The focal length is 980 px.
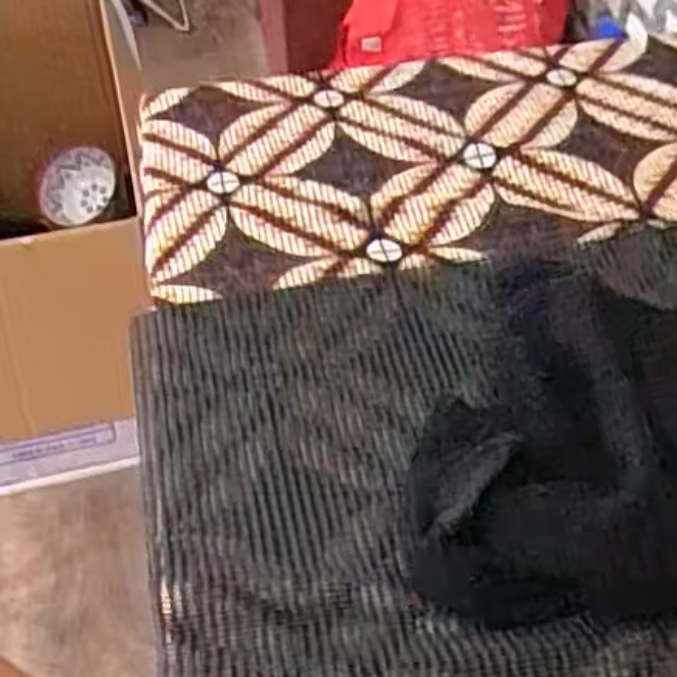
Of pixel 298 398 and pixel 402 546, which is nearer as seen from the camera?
pixel 402 546

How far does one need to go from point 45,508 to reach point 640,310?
3.554 feet

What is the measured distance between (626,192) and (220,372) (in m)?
0.347

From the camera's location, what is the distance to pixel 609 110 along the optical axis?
0.840 m

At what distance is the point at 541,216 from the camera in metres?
0.745

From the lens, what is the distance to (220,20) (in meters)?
2.340

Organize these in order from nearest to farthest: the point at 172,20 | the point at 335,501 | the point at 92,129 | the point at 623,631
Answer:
the point at 623,631
the point at 335,501
the point at 92,129
the point at 172,20

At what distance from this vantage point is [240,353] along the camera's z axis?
2.167ft

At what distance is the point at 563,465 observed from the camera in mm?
531

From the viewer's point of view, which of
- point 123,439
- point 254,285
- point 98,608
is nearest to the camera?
point 254,285

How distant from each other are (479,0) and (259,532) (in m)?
1.285

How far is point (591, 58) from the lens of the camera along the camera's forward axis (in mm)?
904

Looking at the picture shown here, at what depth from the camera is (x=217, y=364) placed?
25.86 inches

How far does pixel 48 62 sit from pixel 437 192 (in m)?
0.656

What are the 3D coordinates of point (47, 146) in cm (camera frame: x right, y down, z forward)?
(-37.7, -24.9, 126.7)

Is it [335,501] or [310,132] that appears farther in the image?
[310,132]

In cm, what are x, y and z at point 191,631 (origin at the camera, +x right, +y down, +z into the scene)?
(-7.9, 15.7, 52.7)

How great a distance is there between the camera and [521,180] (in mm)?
784

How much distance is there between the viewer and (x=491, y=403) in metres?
0.601

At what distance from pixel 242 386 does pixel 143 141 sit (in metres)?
0.301

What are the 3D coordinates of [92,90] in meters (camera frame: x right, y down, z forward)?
(-0.303, -0.305, 1.204)

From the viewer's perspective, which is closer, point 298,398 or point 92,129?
point 298,398

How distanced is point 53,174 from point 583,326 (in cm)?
86.3
